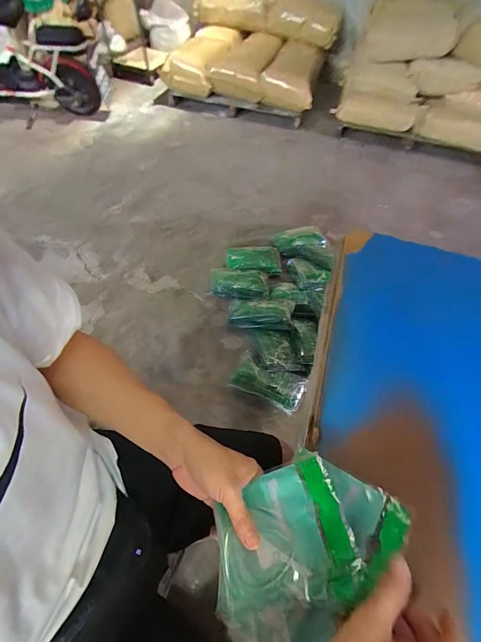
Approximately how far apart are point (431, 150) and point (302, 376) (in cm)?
144.5

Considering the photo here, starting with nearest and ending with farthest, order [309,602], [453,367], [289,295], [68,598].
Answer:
[309,602]
[68,598]
[453,367]
[289,295]

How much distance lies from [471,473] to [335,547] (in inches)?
10.36

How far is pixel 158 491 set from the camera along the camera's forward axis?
59.9 centimetres

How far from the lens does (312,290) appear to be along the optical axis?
1.354 metres

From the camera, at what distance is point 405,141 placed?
1.850m

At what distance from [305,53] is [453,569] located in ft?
7.951

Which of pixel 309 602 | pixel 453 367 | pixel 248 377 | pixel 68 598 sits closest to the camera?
pixel 309 602

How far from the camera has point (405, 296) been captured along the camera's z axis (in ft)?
1.744

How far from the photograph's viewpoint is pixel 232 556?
0.336 meters

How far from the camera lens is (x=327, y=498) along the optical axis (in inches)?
13.71

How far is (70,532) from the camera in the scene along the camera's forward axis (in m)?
0.360

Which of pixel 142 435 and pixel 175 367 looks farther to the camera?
pixel 175 367

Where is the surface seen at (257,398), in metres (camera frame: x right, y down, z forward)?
(0.059, 0.278, 1.139)

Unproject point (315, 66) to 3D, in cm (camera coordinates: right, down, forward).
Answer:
(41.3, -141.6, 176.3)

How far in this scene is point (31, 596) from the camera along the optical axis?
296 millimetres

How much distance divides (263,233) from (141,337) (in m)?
0.809

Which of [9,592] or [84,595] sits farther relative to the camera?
[84,595]

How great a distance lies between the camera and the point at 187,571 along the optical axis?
0.853 meters

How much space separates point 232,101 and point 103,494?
2749mm

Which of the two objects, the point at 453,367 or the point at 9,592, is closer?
the point at 9,592

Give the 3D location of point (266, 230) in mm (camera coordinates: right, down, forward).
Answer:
(137, -479, 1690)

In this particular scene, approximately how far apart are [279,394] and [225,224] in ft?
3.252
